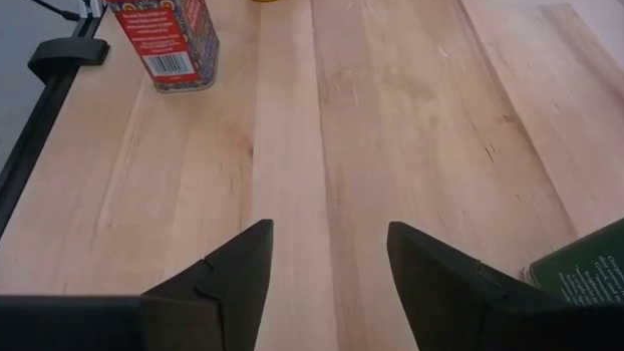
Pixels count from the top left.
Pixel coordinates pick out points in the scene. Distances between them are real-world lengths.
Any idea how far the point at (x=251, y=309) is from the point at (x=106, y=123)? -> 21.6 centimetres
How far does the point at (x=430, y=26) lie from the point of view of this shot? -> 28.0 centimetres
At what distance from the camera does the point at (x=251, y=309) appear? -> 7.9 centimetres
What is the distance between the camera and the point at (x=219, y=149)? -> 21.8 centimetres
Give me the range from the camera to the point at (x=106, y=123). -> 23.3 centimetres
